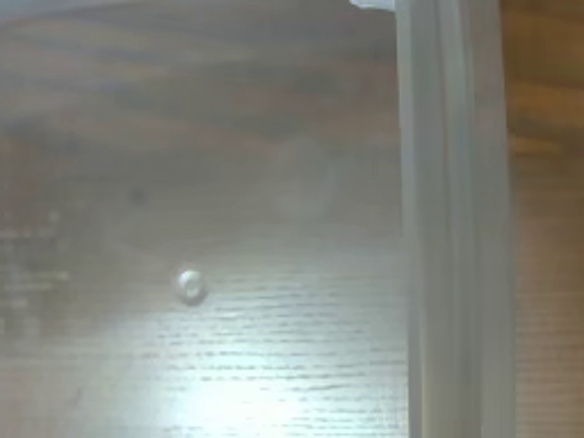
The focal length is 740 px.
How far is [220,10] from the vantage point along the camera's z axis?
27.7 cm

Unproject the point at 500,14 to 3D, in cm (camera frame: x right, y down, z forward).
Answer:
(7.6, -7.5, 26.7)

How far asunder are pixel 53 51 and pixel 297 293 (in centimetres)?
12.2

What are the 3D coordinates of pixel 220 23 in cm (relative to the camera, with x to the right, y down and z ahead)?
(-2.4, -6.8, 27.8)

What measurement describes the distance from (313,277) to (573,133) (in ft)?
0.38

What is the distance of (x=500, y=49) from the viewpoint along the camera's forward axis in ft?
0.88

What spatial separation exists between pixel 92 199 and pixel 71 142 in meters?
0.02

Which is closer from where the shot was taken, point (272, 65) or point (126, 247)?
point (272, 65)

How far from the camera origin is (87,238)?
0.30 m

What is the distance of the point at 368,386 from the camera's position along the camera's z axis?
305mm

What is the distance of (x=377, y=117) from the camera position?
0.28m

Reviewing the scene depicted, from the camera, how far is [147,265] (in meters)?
0.30

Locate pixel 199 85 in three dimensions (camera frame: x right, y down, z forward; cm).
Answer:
(-3.1, -4.8, 28.3)

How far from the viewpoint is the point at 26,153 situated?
0.29 metres

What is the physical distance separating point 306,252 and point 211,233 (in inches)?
1.46

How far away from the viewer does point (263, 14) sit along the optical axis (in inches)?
10.84

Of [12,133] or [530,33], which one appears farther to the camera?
[12,133]

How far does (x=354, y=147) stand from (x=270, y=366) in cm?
9.6

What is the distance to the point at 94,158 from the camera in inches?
11.47

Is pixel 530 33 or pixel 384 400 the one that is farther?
pixel 384 400

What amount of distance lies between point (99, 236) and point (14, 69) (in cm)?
6.4
